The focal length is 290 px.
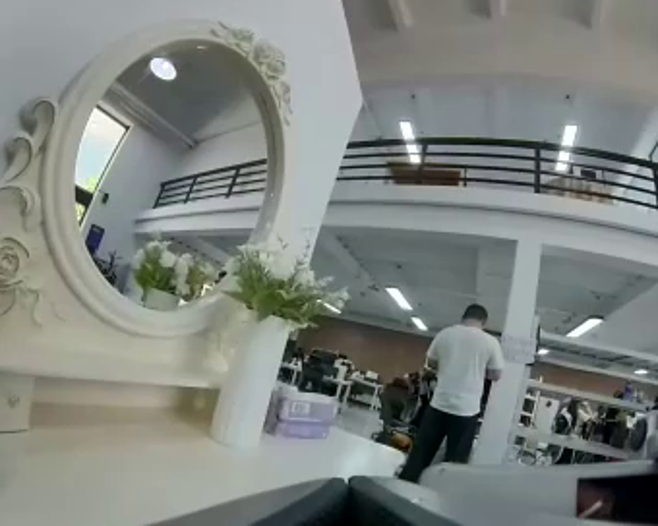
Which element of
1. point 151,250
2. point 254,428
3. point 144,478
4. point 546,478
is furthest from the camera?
point 151,250

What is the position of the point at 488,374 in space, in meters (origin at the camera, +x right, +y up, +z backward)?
(1.107, -0.737, -1.738)

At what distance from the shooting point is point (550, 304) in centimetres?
357.2

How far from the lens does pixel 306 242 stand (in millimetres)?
956

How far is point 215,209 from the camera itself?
4.444m

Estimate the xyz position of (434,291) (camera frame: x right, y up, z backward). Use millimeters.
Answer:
(1701, -419, -4530)

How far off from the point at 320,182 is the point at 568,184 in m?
3.078

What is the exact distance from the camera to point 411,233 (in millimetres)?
2877

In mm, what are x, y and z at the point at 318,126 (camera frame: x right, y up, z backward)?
(-37, 441, -934)

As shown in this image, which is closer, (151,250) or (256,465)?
(256,465)

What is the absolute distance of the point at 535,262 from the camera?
216.2 cm

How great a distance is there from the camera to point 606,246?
1.957 m

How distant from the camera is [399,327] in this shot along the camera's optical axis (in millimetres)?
5204

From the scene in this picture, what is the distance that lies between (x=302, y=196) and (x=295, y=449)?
697 millimetres

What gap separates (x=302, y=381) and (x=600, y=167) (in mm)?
5635

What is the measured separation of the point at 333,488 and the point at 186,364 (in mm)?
557

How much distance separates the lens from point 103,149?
489.5 cm

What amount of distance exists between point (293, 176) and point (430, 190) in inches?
94.22

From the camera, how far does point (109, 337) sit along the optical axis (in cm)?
41.3

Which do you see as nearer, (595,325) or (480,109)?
(595,325)

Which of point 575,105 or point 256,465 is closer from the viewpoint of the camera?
point 256,465

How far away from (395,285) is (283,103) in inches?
174.25

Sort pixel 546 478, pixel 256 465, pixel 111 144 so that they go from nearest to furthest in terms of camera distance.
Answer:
pixel 546 478 → pixel 256 465 → pixel 111 144
